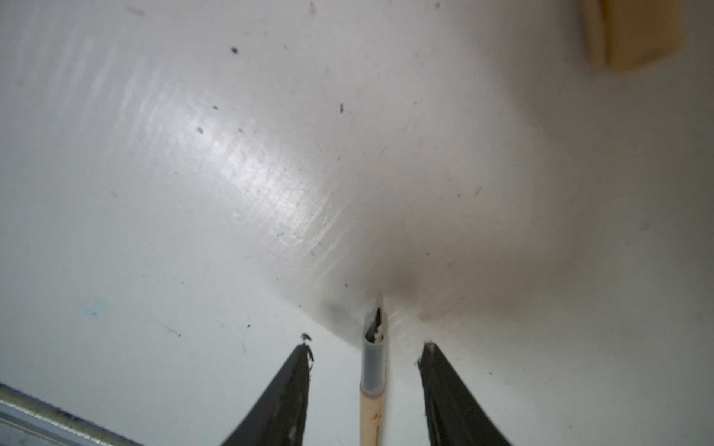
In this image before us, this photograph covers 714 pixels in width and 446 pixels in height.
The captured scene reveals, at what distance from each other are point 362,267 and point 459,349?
6.1cm

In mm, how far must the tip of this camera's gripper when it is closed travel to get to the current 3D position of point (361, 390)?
37

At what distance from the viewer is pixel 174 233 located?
0.300 ft

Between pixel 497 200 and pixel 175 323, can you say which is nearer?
pixel 497 200

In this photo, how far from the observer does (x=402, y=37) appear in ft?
0.228

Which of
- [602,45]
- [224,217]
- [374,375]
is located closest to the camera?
[602,45]

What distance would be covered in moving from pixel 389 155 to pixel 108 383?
169 mm

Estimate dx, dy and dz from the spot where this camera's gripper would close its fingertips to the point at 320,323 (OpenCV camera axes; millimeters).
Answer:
(-19, -6, 15)

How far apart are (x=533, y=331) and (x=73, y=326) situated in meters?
0.201

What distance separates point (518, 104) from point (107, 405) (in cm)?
22.5

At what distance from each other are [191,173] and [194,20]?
0.041 meters

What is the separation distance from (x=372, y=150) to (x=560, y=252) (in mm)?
81

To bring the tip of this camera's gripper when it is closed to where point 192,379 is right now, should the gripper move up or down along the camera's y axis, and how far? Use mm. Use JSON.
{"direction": "down", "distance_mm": 24}

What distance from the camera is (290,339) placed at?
11.3cm

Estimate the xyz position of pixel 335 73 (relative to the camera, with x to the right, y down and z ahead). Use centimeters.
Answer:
(-0.9, -3.9, 7.2)

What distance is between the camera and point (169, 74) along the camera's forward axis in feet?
0.238

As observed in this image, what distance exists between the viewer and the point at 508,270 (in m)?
0.099

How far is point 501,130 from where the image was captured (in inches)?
3.12

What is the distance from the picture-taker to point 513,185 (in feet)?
0.282

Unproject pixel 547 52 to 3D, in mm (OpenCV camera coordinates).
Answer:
(52, -44, 72)

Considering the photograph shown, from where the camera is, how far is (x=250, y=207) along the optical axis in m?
0.088

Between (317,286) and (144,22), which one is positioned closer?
(144,22)

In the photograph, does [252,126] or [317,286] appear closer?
[252,126]

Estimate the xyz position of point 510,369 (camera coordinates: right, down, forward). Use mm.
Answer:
(69, 69, 120)

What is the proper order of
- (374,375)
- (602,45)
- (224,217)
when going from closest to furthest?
(602,45) → (224,217) → (374,375)

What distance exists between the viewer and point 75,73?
0.073 meters

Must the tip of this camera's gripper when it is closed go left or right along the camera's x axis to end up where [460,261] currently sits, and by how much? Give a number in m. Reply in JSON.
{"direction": "right", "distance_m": 0.038}
